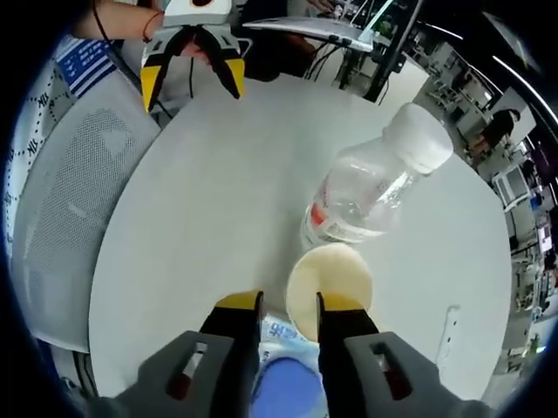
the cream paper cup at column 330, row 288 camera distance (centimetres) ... 12
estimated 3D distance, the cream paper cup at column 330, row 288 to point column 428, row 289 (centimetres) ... 22
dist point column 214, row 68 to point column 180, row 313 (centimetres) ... 28
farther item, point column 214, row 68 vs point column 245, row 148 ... point column 245, row 148
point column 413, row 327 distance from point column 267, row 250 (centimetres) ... 25
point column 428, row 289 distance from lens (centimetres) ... 21
